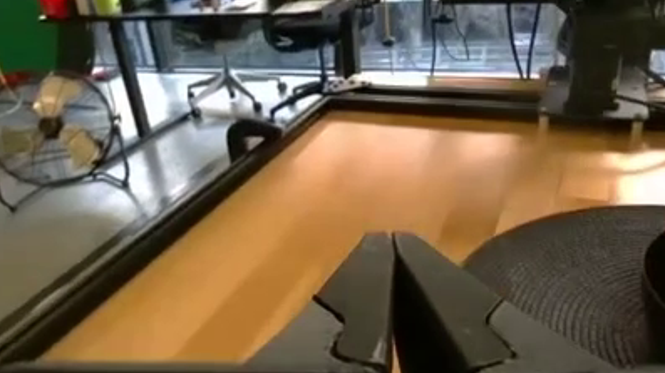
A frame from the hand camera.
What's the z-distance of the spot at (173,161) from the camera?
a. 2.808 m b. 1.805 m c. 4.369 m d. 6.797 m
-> a
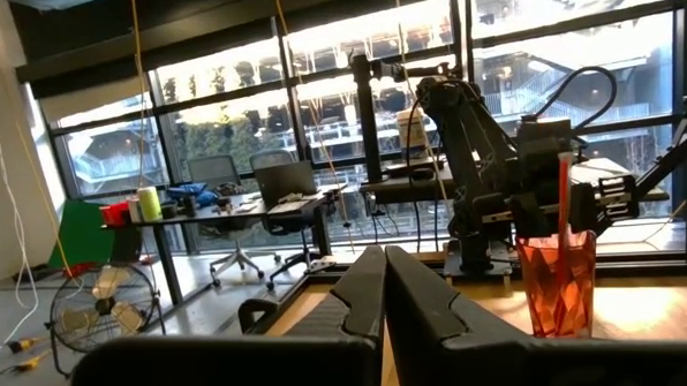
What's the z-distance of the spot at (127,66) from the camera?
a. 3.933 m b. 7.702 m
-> a
